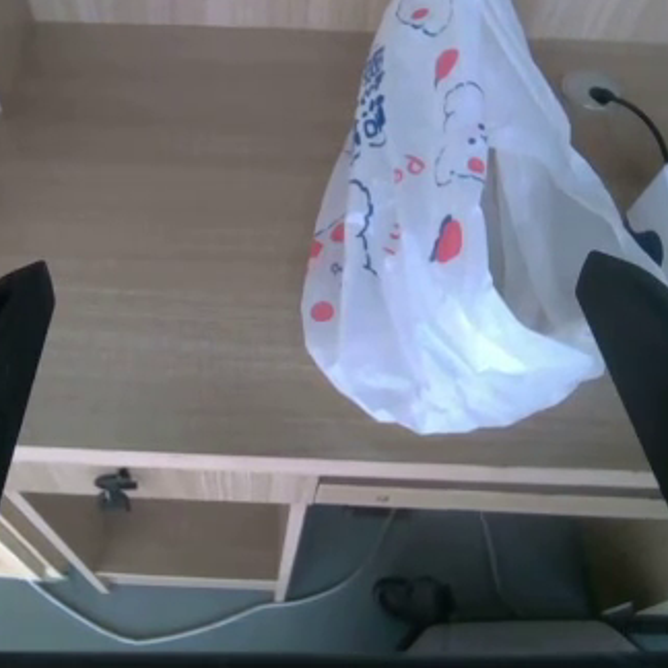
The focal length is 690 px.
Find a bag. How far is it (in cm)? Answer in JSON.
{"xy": [466, 215], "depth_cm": 40.0}
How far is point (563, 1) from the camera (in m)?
0.680
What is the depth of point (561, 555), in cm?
111.8
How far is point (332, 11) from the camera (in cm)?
70.0
